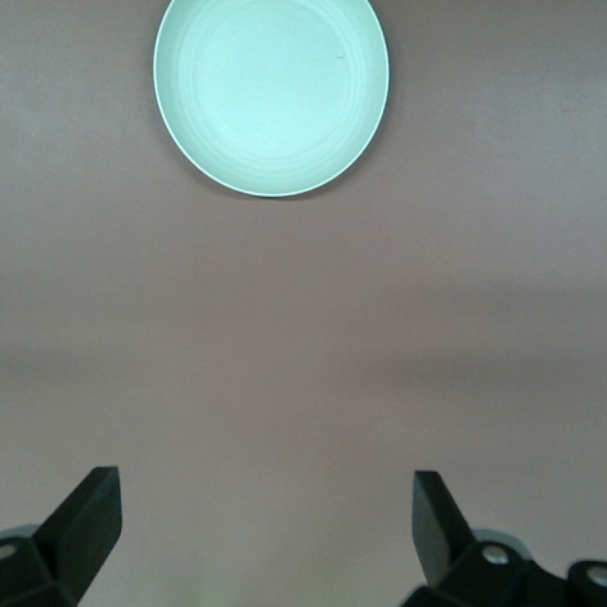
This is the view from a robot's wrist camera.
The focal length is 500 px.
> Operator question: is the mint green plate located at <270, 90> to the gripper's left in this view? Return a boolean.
True
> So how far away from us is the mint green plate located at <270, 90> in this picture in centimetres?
49.9 centimetres
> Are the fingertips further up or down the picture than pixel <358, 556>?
Up
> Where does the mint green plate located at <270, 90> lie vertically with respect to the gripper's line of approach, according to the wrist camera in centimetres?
23.0 centimetres up
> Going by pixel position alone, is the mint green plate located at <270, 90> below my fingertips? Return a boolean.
False
